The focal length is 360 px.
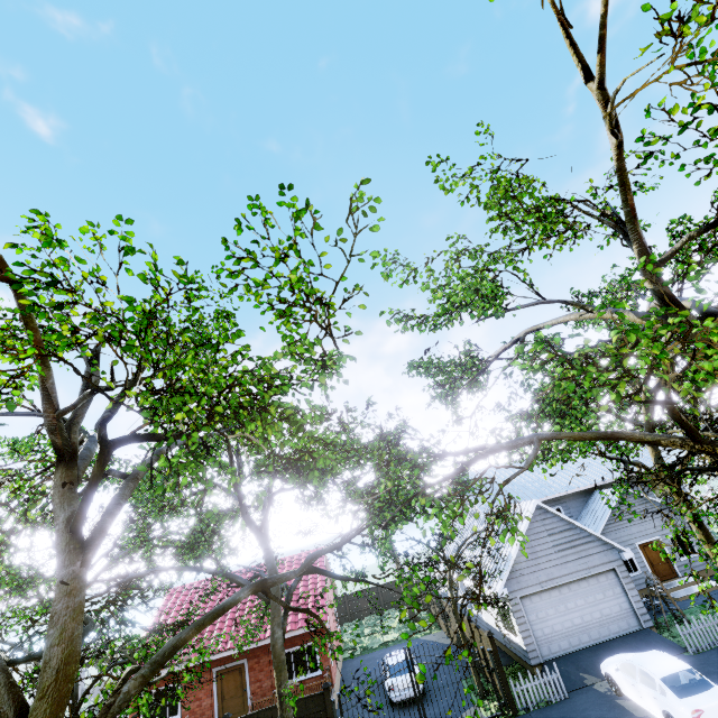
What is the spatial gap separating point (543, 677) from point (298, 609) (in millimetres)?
14882

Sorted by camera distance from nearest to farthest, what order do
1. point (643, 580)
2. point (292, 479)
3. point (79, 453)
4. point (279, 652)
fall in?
point (292, 479) → point (79, 453) → point (279, 652) → point (643, 580)

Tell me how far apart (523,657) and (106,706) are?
18.2m

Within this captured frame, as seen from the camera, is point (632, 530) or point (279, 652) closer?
point (279, 652)

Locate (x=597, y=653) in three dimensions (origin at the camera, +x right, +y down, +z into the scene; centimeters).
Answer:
(1020, 1260, 1536)

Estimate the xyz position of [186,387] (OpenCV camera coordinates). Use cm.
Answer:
(-278, 46, 580)

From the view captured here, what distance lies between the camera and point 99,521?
20.2 ft

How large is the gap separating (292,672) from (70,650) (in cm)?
1812

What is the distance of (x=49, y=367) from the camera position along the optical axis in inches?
259

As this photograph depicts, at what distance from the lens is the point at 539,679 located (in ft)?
50.2

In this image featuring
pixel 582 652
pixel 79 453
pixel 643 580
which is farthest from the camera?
pixel 643 580

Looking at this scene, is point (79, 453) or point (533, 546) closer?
point (79, 453)

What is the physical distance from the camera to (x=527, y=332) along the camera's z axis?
37.6 ft

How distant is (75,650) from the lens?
4961 mm

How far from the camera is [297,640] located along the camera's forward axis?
18953 millimetres

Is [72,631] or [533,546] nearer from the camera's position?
[72,631]

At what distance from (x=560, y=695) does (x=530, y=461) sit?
13.4 metres

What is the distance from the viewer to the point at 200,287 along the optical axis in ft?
15.1

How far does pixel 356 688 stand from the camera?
7.17 meters

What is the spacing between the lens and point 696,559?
21.8m

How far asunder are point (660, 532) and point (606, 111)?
2668cm

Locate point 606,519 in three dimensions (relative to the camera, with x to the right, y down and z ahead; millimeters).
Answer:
(15504, 10090, 22500)

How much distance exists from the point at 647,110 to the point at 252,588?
11187 millimetres
